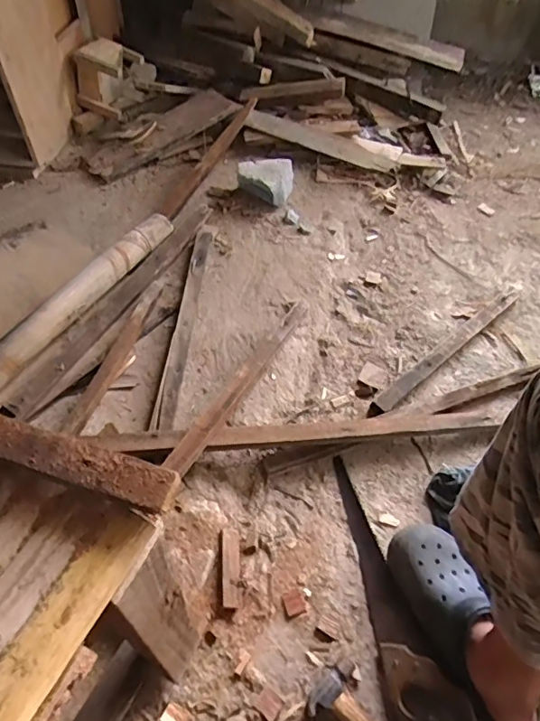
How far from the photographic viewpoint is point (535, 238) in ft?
4.103

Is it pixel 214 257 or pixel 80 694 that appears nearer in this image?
pixel 80 694

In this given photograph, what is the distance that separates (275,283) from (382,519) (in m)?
0.523

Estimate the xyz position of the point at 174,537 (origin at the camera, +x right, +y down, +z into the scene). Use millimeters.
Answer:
(-142, 262, 763)

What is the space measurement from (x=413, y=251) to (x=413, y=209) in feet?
0.531

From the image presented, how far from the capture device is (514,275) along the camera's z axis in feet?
3.839

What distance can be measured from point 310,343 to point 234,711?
0.611m

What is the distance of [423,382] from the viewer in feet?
3.215

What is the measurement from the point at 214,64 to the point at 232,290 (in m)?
0.897

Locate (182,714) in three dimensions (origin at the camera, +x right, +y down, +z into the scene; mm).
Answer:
(-110, 445, 646)

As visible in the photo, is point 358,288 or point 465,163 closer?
point 358,288

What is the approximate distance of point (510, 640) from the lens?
21.67 inches

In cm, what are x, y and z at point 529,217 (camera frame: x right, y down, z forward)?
(66.2, -36.5, 131.0)

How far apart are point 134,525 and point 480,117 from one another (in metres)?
1.641

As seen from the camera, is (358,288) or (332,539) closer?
(332,539)

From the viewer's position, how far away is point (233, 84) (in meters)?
1.590

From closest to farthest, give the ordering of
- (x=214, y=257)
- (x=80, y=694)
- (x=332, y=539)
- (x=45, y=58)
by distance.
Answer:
1. (x=80, y=694)
2. (x=332, y=539)
3. (x=214, y=257)
4. (x=45, y=58)

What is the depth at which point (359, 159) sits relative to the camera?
1.301 m

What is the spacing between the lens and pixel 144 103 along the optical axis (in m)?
1.480

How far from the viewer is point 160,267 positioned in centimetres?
108.3

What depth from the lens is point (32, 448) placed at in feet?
1.213

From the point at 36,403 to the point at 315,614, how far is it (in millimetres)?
557

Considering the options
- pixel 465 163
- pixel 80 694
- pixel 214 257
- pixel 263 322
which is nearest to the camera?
pixel 80 694
